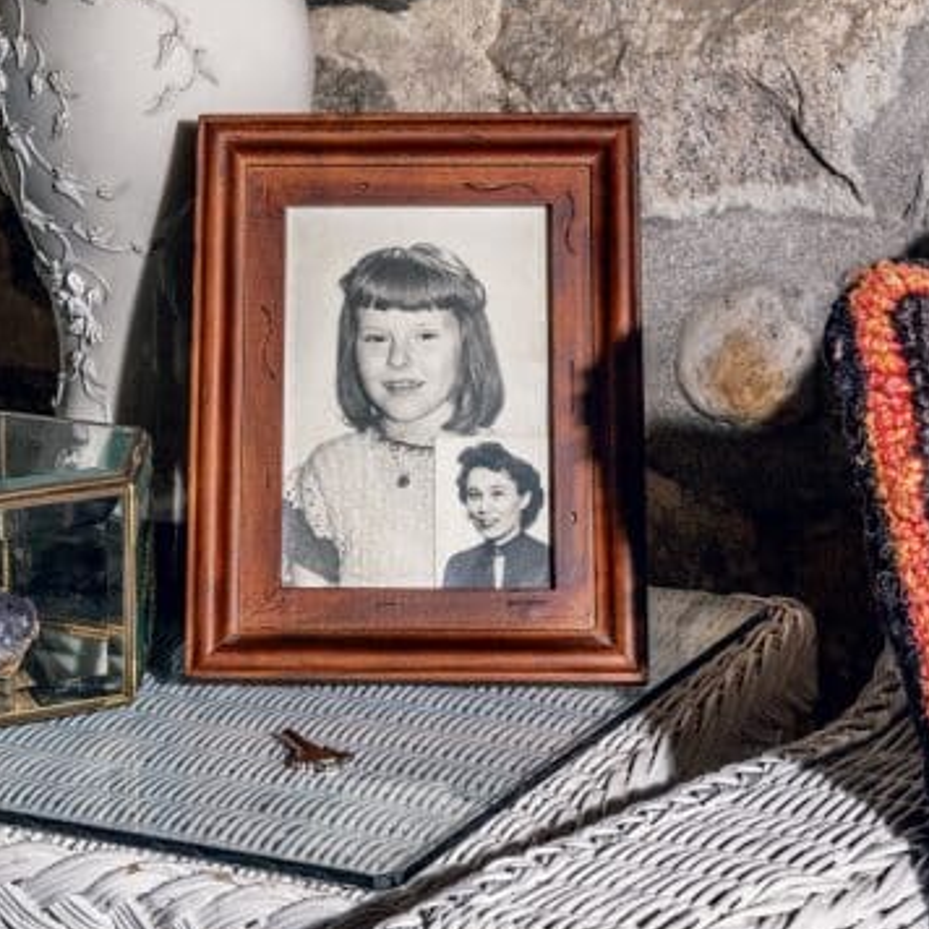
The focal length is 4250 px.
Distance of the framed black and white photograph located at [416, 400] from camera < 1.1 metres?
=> no
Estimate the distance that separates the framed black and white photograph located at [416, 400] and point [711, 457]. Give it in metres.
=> around 0.30 metres
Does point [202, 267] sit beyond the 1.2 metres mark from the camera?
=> yes
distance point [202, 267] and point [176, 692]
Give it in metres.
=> around 0.18 metres
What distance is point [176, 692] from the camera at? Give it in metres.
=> around 1.78 metres
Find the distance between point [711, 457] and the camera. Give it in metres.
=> around 2.06 metres
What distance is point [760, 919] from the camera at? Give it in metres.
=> around 1.47 metres
